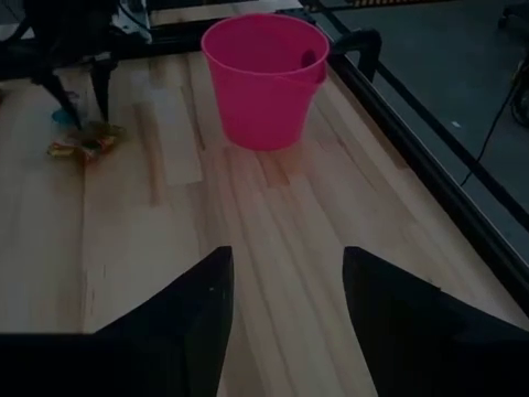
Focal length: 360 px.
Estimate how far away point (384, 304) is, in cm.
7.8
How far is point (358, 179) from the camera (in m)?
0.427
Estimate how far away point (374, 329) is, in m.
0.084
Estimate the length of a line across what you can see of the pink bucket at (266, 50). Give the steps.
True span ≈ 12.1 cm
Edge pixels: (213, 82), (322, 82)
Span in pixels = 322 − 213 = 109 px
